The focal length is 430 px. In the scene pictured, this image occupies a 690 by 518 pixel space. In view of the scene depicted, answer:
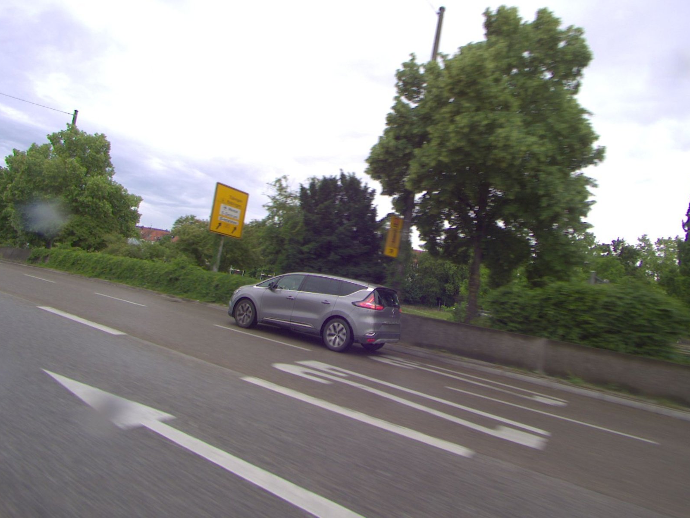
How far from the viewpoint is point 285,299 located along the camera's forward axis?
1032 cm

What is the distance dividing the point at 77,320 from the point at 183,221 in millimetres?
13661

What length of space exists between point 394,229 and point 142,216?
83.8ft

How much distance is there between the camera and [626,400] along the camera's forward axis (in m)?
8.55

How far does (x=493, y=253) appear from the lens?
16.4 m

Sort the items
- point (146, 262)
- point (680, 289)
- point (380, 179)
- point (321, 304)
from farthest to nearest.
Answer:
point (680, 289)
point (146, 262)
point (380, 179)
point (321, 304)

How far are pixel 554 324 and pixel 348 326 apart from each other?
547cm

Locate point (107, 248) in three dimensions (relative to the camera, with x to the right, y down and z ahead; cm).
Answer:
(-1336, -56, 2432)

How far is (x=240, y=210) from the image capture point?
18.8 metres

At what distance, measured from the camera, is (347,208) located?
15731mm

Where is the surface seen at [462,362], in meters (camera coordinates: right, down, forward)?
(2.92, 2.46, 10.40)

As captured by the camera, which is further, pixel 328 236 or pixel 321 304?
pixel 328 236

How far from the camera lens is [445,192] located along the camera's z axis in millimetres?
12380

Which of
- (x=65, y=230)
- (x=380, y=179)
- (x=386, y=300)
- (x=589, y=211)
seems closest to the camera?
(x=386, y=300)

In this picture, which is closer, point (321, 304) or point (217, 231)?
point (321, 304)

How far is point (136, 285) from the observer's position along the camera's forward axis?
1892 centimetres

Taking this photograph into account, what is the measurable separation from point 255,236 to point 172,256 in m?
3.90

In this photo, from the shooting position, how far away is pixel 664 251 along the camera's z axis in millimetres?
65024

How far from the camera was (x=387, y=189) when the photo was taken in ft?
50.8

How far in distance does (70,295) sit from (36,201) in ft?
75.3

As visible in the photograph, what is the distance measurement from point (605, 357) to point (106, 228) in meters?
29.1

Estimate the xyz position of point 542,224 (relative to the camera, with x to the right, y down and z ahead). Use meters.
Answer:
(6.14, -1.04, 13.11)

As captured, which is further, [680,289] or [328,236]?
[680,289]
